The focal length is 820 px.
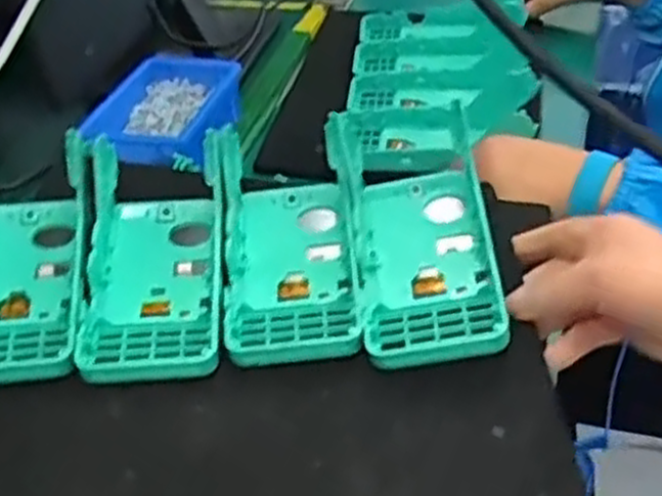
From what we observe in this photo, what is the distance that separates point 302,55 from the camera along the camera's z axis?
89.6 centimetres

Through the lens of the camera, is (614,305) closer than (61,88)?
Yes

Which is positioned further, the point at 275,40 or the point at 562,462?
the point at 275,40

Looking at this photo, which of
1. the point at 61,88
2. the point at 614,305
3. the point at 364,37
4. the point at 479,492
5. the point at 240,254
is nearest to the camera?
the point at 479,492

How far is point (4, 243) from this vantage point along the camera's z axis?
50.7cm

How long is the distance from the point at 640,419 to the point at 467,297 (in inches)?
19.65

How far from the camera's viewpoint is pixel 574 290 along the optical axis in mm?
415

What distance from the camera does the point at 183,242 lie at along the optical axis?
0.516 meters

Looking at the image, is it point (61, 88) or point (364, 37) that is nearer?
point (61, 88)

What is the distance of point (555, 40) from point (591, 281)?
629 millimetres

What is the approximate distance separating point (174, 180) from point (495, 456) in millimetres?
305

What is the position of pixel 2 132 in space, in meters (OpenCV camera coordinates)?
(-0.359, -0.126, 0.893)

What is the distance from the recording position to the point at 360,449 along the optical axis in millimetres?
389

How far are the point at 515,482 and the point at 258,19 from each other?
699mm

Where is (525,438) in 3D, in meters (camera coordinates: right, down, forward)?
(0.092, 0.090, 0.392)

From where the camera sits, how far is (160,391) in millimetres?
425

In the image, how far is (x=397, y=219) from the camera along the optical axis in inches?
20.12

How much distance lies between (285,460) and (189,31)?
0.555 m

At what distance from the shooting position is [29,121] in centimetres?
89.7

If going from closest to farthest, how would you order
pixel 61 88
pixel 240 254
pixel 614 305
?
1. pixel 614 305
2. pixel 240 254
3. pixel 61 88

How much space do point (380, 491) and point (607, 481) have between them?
30.22 inches

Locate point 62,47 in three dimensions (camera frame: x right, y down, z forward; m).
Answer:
(-0.224, -0.167, 0.683)

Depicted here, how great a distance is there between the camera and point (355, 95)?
799 millimetres
